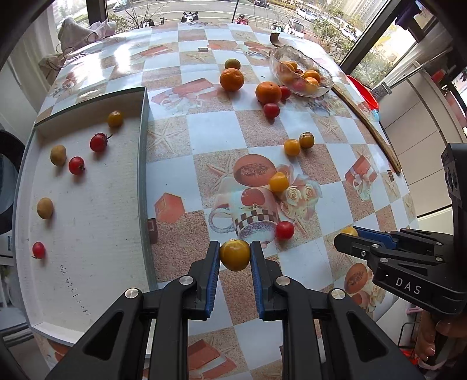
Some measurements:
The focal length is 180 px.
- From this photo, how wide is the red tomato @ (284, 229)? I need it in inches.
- Roughly 0.8 inches.
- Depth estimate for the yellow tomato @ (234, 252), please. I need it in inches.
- Roughly 4.4 inches.
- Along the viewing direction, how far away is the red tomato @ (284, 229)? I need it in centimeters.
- 17.6 centimeters from the camera.
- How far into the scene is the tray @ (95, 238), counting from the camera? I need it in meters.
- Roughly 0.142 meters from the viewpoint.
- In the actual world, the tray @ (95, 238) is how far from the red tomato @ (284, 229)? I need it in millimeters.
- Around 199 millimeters.
